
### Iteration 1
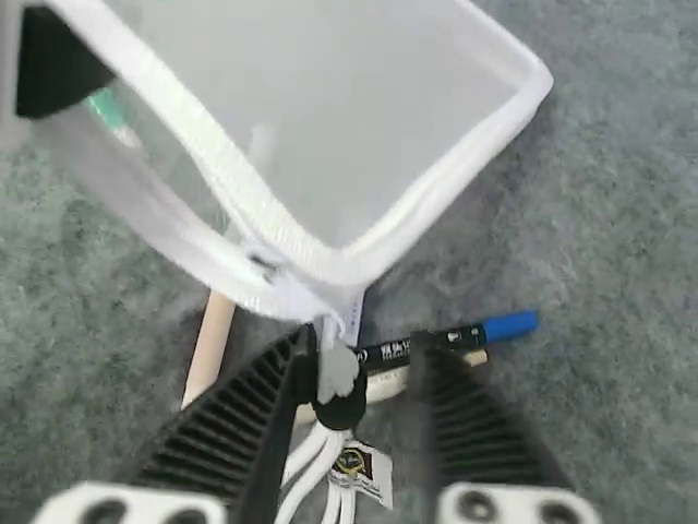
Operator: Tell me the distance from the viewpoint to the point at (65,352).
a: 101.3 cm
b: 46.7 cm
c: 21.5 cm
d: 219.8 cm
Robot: c
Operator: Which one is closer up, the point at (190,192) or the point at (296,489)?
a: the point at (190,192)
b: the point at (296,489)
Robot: b
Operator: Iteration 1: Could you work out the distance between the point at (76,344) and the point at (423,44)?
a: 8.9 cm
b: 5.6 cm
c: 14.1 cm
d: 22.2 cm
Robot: d

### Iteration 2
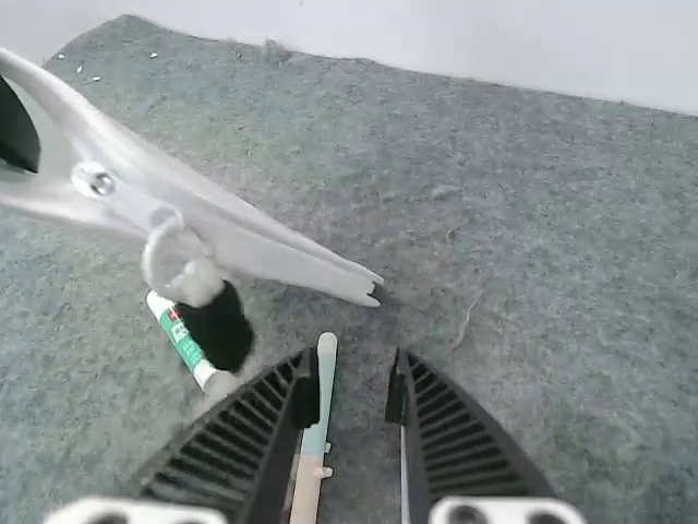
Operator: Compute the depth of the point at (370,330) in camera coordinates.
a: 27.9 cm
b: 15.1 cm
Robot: a

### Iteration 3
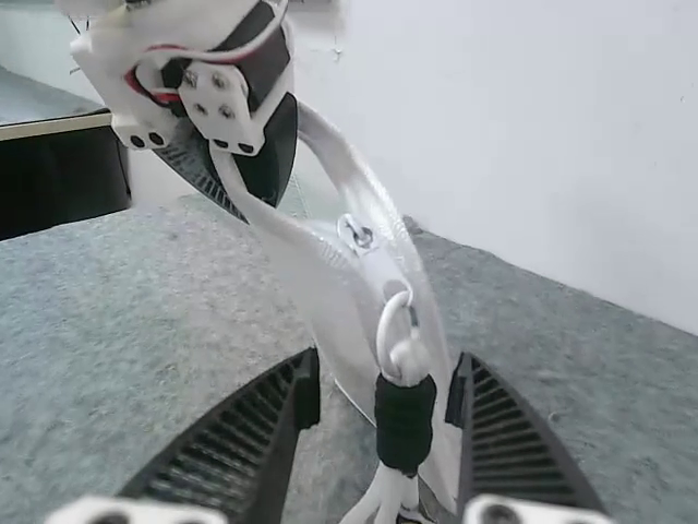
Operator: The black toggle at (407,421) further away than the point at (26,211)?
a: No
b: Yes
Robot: a
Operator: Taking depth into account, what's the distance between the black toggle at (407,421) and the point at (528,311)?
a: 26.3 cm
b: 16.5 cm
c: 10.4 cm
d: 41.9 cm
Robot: a
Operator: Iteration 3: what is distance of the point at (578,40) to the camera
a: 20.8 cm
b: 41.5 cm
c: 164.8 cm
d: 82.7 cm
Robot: b
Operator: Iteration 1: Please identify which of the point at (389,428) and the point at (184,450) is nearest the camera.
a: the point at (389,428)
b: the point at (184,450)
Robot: b
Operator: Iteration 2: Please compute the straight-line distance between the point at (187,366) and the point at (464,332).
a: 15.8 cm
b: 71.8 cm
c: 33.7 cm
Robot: a
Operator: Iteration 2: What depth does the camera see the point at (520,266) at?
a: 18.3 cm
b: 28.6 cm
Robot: b
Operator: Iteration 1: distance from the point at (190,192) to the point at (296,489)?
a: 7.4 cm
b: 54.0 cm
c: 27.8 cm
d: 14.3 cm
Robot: d
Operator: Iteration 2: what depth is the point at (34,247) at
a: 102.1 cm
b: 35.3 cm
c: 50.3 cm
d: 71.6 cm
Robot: b
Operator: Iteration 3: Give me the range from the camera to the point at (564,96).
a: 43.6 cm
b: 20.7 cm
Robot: a
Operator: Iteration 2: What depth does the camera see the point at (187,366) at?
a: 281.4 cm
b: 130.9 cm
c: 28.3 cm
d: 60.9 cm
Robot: c
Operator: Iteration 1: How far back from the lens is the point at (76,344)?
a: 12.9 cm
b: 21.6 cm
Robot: b
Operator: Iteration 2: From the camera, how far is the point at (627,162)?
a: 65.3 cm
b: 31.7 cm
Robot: b
